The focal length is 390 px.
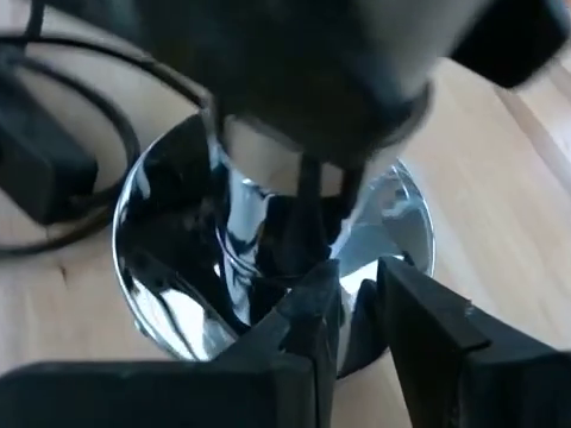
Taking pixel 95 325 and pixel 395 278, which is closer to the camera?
pixel 395 278

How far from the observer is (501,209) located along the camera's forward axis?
15.1 centimetres

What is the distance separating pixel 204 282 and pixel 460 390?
0.263ft

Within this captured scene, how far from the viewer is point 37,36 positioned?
0.176 m

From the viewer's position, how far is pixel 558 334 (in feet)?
0.414

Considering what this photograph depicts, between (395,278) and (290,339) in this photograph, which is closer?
(290,339)

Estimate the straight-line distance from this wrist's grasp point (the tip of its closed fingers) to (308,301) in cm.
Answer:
3.5

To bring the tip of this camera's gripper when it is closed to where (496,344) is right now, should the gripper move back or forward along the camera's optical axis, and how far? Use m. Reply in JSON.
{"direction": "back", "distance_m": 0.049}

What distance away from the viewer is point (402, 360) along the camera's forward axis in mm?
87

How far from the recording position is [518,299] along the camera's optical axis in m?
0.132

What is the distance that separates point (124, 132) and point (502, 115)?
0.551 ft

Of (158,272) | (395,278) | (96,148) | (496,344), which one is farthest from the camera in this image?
(96,148)

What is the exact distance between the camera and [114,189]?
0.142m

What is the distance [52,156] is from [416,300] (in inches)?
4.88

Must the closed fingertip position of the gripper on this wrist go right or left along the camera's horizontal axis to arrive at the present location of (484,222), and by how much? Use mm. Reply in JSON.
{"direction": "right", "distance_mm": 58}

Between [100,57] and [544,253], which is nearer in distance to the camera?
[544,253]

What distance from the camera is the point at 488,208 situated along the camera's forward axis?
151 mm

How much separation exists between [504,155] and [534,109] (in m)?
0.039

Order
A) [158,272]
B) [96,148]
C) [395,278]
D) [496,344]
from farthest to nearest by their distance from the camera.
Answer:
[96,148] > [158,272] > [395,278] > [496,344]

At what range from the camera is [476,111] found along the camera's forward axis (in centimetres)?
17.8

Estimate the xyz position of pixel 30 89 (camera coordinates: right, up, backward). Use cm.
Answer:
(-10.0, 4.9, -16.3)

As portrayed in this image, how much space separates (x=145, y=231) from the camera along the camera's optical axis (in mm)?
125

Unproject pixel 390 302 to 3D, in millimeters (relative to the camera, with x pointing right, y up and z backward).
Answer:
(26, -22, -94)

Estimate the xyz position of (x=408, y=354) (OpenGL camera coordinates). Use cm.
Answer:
(2.7, -3.1, -8.3)

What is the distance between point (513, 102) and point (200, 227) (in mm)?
162

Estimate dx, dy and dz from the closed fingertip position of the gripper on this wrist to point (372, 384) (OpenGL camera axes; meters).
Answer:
(0.006, -0.034, -0.009)

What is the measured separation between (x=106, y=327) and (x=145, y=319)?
15 mm
